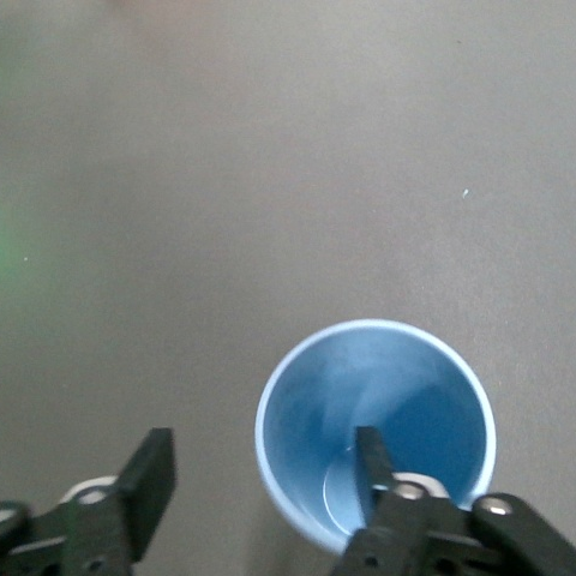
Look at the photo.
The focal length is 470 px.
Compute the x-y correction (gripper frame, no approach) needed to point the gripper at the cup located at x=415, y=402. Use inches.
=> right 2.2, then up 0.8
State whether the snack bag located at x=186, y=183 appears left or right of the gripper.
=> not in the image
